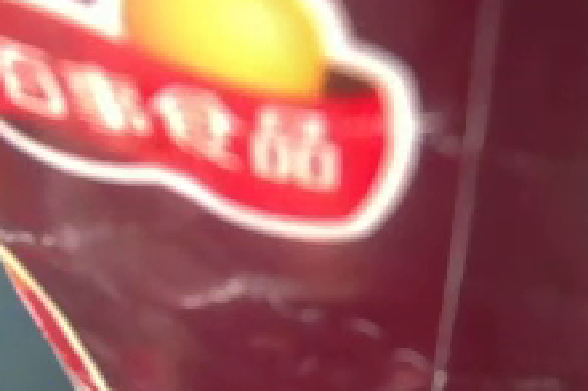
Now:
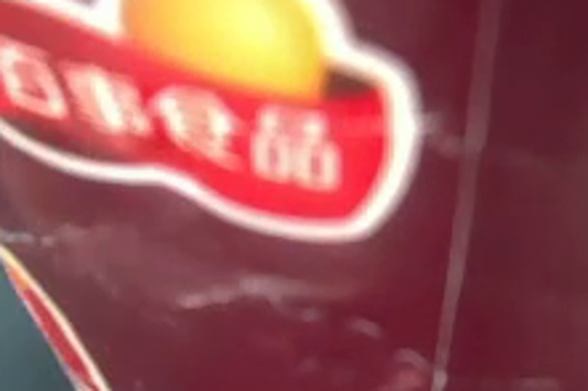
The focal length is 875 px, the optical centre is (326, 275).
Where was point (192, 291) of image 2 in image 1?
on the gripper
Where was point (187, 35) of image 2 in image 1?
moved
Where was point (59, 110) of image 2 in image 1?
on the gripper
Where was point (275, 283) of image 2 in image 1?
on the gripper
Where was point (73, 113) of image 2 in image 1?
on the gripper
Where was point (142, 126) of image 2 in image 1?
on the gripper
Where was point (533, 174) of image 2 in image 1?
on the gripper
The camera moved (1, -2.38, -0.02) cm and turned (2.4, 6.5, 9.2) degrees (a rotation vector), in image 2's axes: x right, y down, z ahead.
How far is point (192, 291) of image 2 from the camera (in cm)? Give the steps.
Same point in image 1: it moves with the camera, so can't triangulate
Estimated depth ~ 4.2 cm
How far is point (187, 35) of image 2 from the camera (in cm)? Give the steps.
Same point in image 1: it moved, so can't triangulate
Estimated depth ~ 3.2 cm
